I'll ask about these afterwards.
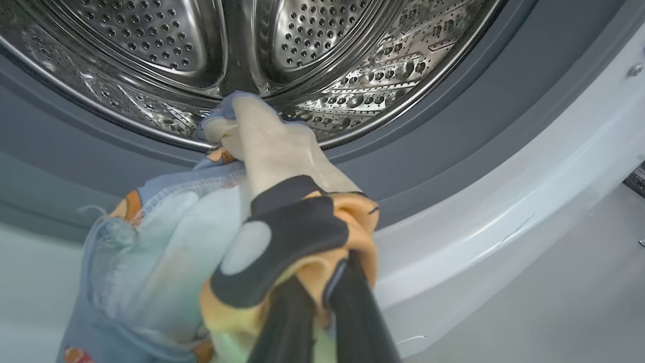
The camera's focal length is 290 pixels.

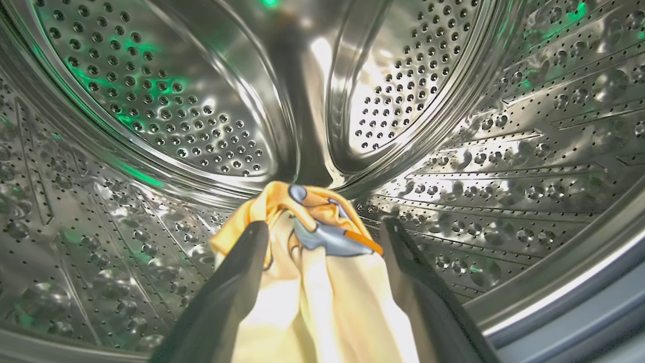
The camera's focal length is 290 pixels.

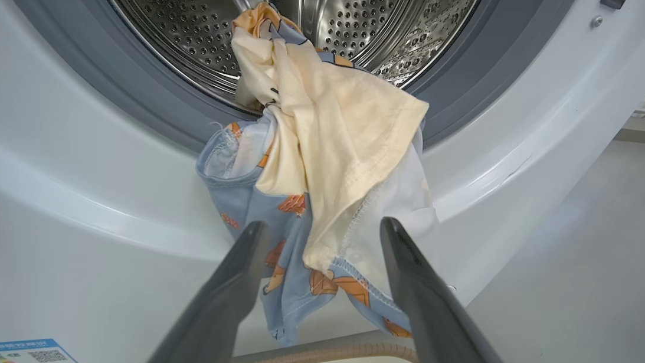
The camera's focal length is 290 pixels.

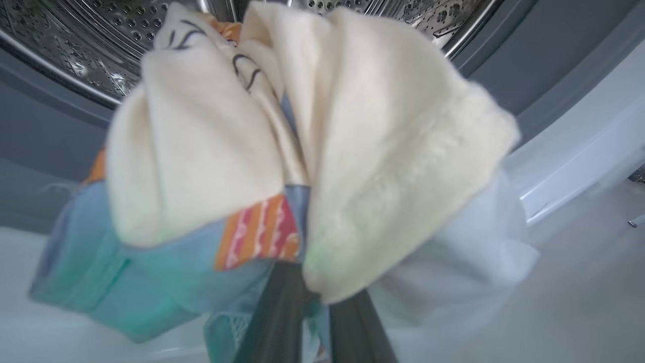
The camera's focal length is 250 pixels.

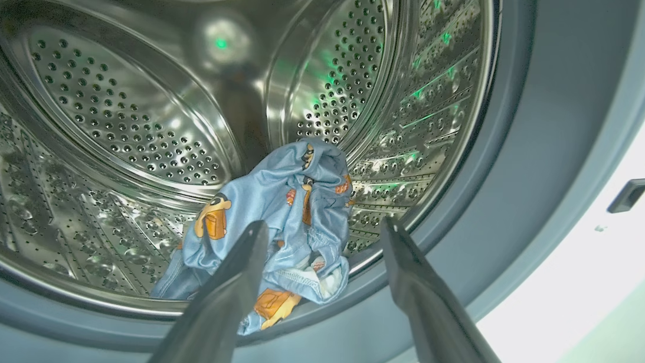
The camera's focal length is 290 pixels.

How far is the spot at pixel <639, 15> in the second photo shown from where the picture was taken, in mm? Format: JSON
{"result_mm": 195}
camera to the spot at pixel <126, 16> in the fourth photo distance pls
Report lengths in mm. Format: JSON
{"result_mm": 325}
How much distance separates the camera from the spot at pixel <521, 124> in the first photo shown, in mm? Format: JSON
{"result_mm": 151}
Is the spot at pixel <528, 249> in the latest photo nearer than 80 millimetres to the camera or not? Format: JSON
{"result": false}
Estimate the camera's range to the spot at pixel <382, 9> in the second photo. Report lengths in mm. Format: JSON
{"result_mm": 307}
